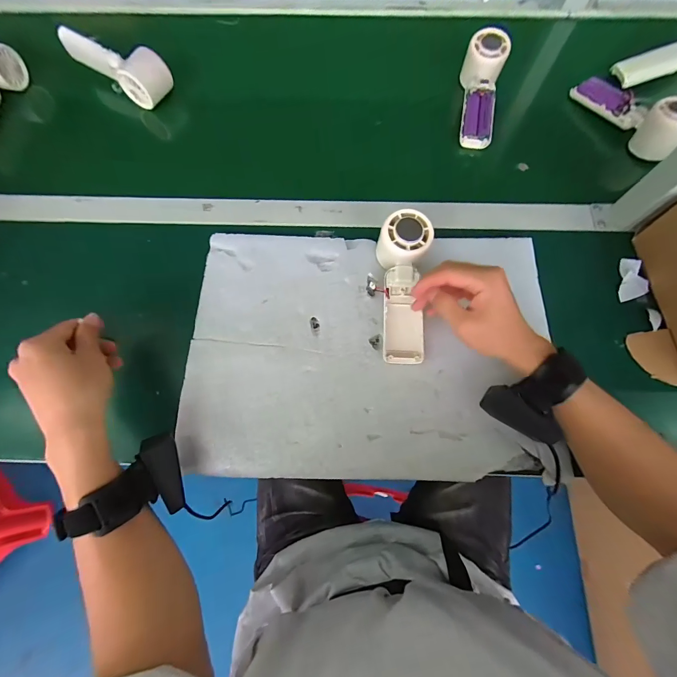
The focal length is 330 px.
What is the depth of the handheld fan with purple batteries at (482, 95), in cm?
48.5
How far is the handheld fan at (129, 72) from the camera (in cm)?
49.8
